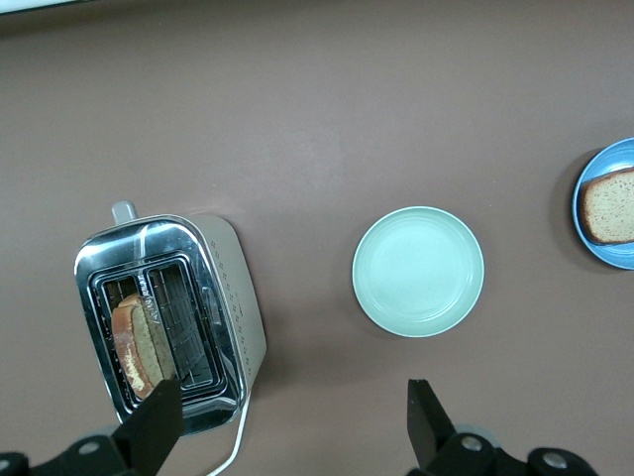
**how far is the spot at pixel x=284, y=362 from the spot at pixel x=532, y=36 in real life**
About 62.4 cm.

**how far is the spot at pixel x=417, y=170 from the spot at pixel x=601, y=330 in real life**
About 38.9 cm.

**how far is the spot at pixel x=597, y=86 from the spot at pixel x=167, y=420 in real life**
About 71.0 cm.

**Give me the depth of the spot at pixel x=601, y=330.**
The depth is 60.2 cm.

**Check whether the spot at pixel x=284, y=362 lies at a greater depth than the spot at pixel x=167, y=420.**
Yes

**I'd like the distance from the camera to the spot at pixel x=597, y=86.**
57.4 cm or so.

